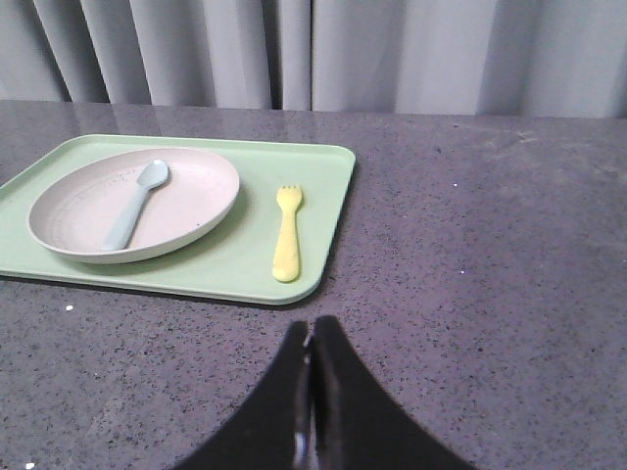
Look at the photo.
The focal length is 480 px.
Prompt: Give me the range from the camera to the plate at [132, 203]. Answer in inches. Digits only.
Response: 19.3

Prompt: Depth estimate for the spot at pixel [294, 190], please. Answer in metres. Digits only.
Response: 0.500

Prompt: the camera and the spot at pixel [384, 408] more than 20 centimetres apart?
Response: No.

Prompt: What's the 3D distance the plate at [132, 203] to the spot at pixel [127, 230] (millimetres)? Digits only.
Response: 50

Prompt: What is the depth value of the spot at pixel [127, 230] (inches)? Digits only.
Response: 17.7

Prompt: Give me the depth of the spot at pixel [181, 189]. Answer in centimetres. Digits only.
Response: 52.0

